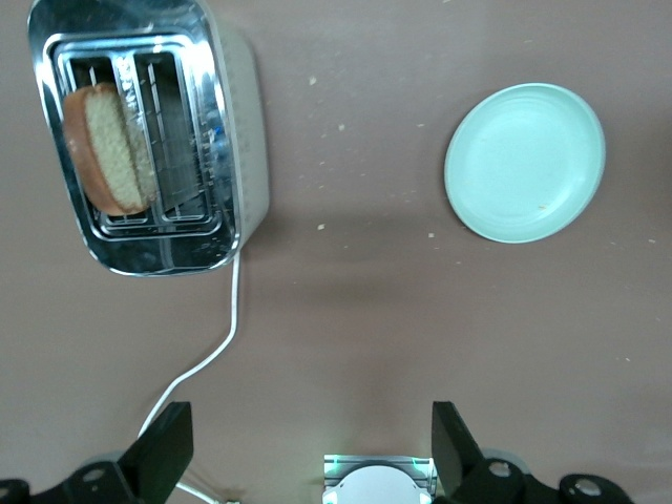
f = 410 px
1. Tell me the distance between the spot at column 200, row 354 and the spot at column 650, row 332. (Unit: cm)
around 68.4 cm
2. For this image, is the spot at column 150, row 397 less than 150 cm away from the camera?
yes
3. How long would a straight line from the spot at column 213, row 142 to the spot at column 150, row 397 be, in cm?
around 48.0 cm
